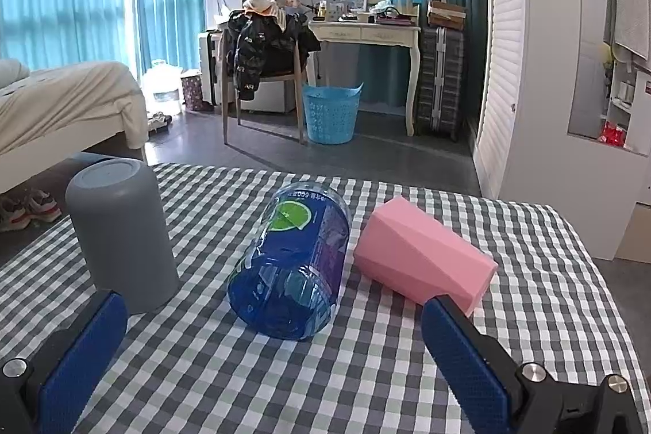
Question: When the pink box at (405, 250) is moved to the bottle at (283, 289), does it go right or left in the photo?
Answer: left

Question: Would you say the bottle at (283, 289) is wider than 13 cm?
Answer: No.

